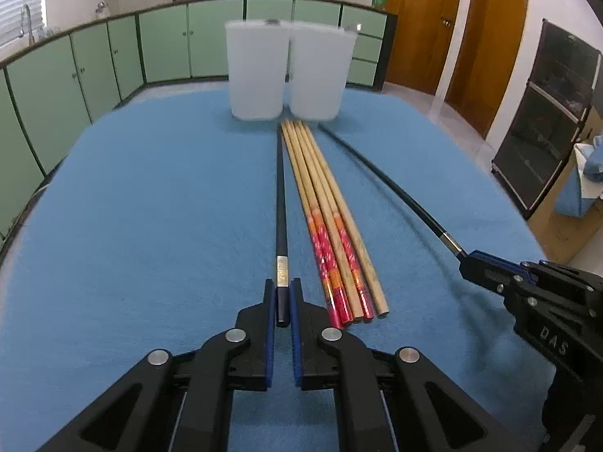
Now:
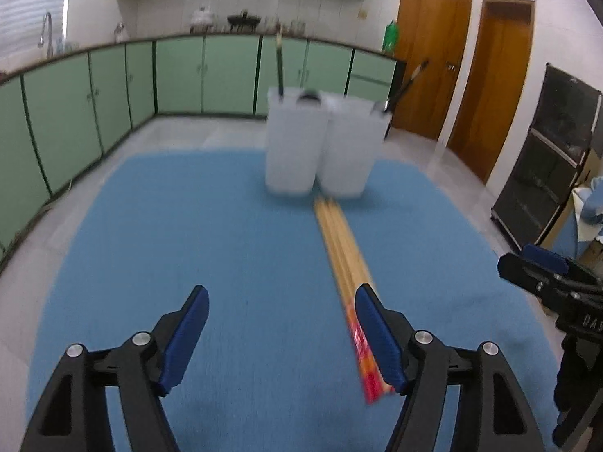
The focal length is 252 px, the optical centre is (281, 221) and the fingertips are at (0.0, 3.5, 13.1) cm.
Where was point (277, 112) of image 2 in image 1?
[234, 33]
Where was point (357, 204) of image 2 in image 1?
[329, 128]
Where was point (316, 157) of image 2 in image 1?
[281, 79]
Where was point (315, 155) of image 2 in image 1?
[280, 77]
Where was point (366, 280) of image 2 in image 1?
[332, 190]
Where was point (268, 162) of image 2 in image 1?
[230, 88]
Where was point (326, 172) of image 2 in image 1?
[294, 96]
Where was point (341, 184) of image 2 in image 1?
[310, 107]
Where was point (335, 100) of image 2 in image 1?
[299, 24]
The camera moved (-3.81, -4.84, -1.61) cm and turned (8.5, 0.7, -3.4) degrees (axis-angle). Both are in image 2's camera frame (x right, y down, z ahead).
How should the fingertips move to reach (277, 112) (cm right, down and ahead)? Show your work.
Match in image 1: (234, 33)
Lens distortion: too large to triangulate
Estimated depth ≈ 25.1 cm
Right of the camera ≈ -0.4 cm
Down from the camera ≈ -11.5 cm
From the fingertips = (right, down, depth) - fingertips = (-0.4, -11.5, 25.1) - (0.0, 3.5, 13.1) = (-0.4, -15.0, 12.0) cm
Would the fingertips close on that exact spot? no
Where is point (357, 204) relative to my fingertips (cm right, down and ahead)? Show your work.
Match in image 1: (329, 128)
Lens distortion: too large to triangulate
Estimated depth ≈ 32.7 cm
Right of the camera ≈ 10.1 cm
Down from the camera ≈ -2.2 cm
From the fingertips = (right, down, depth) - fingertips = (10.1, -2.2, 32.7) - (0.0, 3.5, 13.1) = (10.1, -5.7, 19.6) cm
Would the fingertips close on that exact spot? no
